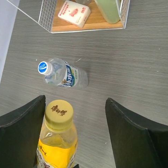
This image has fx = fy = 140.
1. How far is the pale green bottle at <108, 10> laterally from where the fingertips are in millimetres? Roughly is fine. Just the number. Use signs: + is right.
88
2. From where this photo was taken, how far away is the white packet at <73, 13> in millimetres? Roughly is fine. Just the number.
481
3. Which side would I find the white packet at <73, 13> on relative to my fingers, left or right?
left
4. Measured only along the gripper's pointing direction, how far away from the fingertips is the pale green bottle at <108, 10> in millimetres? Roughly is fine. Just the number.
317
